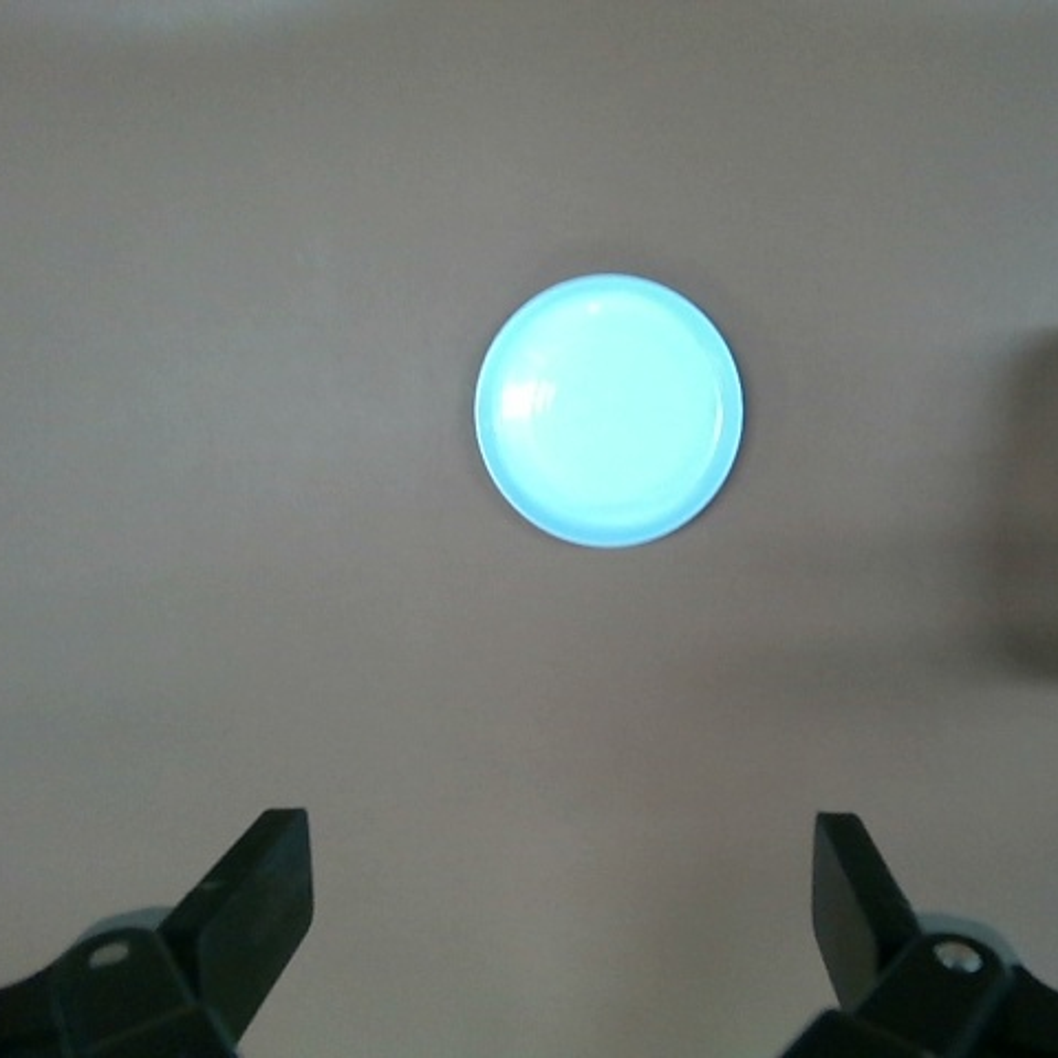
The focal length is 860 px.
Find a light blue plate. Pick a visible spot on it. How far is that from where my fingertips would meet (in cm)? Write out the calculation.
Where the fingertips would meet: pixel (561, 861), depth ~ 16.4 cm
Light blue plate: pixel (611, 413), depth ~ 60.5 cm
Forward = object depth - fingertip depth = 60.5 - 16.4 = 44.1 cm
Right of the fingertips ~ 0.8 cm
Down from the fingertips ~ -15.1 cm
Straight-line distance = sqrt(forward**2 + right**2 + down**2) = sqrt(44.1**2 + 0.8**2 + (-15.1)**2) = 46.6 cm
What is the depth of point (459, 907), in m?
0.65
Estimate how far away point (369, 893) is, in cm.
65.1
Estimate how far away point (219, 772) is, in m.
0.65
